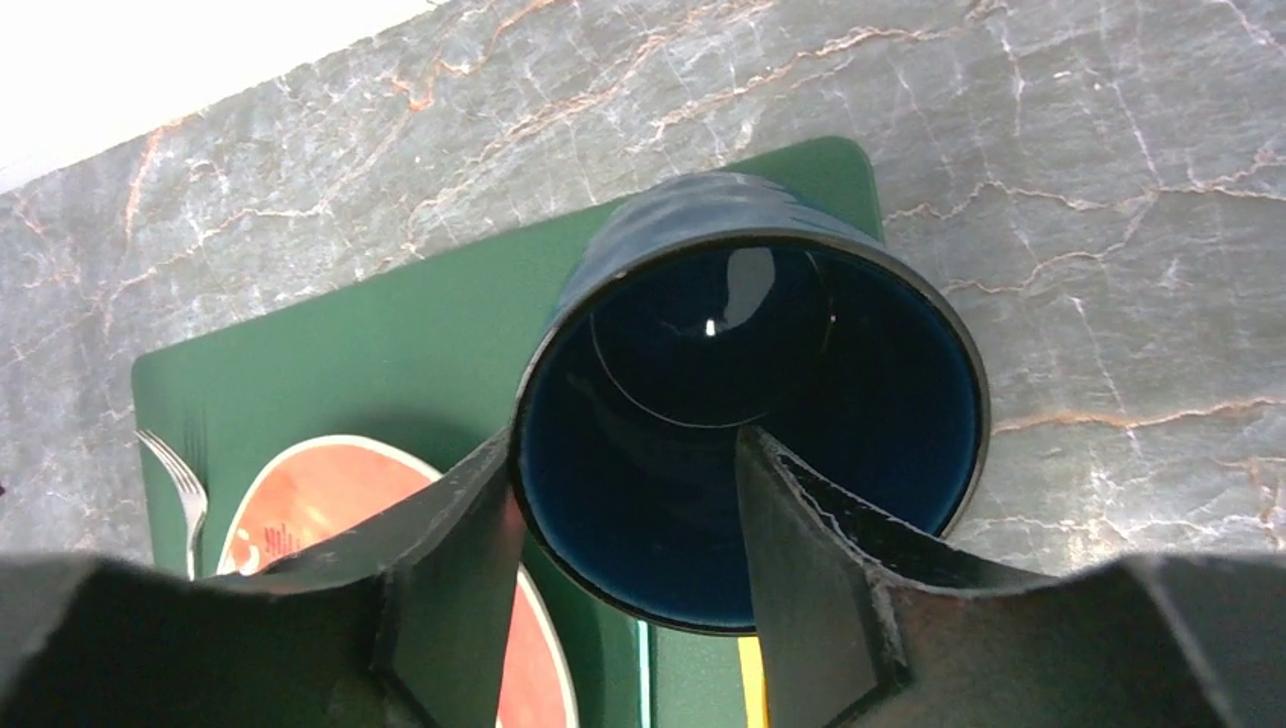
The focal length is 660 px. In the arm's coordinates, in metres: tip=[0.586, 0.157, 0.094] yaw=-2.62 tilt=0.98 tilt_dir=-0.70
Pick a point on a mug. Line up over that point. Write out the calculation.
Mug: at (743, 317)
Where the gripper would land: (710, 425)
Error right in the image ≈ 0.007 m
Error up in the image ≈ 0.032 m
Image right, in the arm's axes = (cos(yaw), sin(yaw)) = (cos(-2.62), sin(-2.62)) = (-0.867, -0.498)
Image up, in the arm's axes = (-sin(yaw), cos(yaw)) = (0.498, -0.867)
Move = error right · image right + error up · image up = 0.007 · (-0.867, -0.498) + 0.032 · (0.498, -0.867) = (0.010, -0.031) m
Target = tip + move = (0.586, 0.157) + (0.010, -0.031) = (0.596, 0.126) m
Distance to move = √(0.010² + (-0.031)²) = 0.033 m
Lined up to begin with (within 0.02 m)? 0.033 ≥ 0.02, so no
